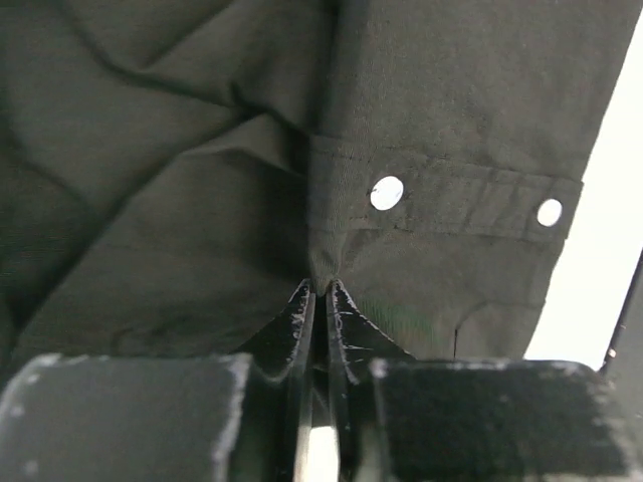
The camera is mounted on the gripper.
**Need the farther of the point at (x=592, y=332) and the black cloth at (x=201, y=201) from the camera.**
That would be the point at (x=592, y=332).

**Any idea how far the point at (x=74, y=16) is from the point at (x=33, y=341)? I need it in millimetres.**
They're about 104 millimetres apart.

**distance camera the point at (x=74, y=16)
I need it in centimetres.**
Around 11.5 centimetres.

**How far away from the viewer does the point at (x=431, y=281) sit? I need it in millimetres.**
Its depth is about 172 millimetres.

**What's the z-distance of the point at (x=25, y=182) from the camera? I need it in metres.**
Depth: 0.126 metres.

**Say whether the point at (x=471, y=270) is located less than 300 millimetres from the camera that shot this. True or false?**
true

